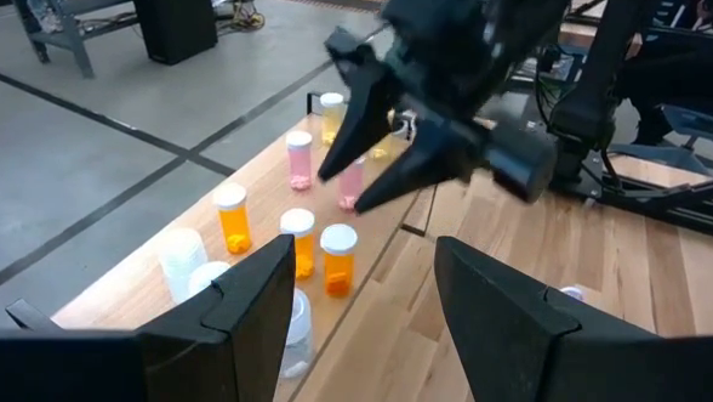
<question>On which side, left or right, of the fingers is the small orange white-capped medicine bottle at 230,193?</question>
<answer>Relative to my fingers, the small orange white-capped medicine bottle at 230,193 is on my left.</answer>
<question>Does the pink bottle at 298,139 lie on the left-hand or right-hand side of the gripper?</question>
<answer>Aligning the TCP with the pink bottle at 298,139 requires a shift to the left.</answer>
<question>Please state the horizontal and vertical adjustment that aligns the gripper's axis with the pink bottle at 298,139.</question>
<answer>To center the pink bottle at 298,139 on the tool axis, the gripper moves 5.0 centimeters to the left and 3.6 centimeters down.</answer>
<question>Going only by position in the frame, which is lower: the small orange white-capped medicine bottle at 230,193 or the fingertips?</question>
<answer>In the frame, the fingertips appear lower than the small orange white-capped medicine bottle at 230,193.</answer>
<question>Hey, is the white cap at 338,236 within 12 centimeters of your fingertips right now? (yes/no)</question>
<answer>No.</answer>
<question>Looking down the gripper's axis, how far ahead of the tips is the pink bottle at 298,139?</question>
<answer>The along-axis distance from the fingertips to the pink bottle at 298,139 works out to 29.8 centimeters.</answer>
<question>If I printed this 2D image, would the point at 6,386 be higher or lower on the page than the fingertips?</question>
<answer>The point at 6,386 is lower in the 2D image.</answer>
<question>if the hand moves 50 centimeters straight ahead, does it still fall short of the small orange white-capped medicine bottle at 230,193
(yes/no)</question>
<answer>No.</answer>
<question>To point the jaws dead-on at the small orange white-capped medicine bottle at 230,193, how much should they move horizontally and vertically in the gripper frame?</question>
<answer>In the gripper frame, pointing the fingers straight at the small orange white-capped medicine bottle at 230,193 calls for a shift of 10.1 centimeters to the left and 6.4 centimeters down.</answer>
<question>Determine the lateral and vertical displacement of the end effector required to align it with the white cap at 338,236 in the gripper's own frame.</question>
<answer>The alignment correction needed for the white cap at 338,236 in the gripper frame is 0.9 centimeters to the left and 8.0 centimeters down.</answer>
